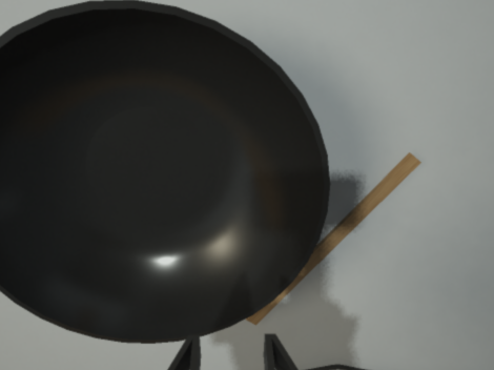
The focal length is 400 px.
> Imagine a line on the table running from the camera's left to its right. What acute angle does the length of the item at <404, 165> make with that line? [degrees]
52°
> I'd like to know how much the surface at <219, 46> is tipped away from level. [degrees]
60°
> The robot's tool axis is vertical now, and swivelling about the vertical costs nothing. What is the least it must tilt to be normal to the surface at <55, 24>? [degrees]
67°
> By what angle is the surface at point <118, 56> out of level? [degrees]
40°
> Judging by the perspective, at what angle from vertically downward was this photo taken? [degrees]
27°
